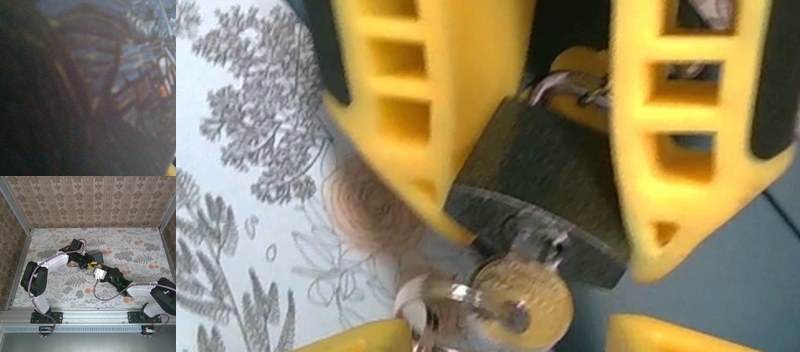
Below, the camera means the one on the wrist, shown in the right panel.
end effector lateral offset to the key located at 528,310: 0.003 m right
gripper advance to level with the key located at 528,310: 0.007 m
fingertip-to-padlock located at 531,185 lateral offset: 0.004 m right
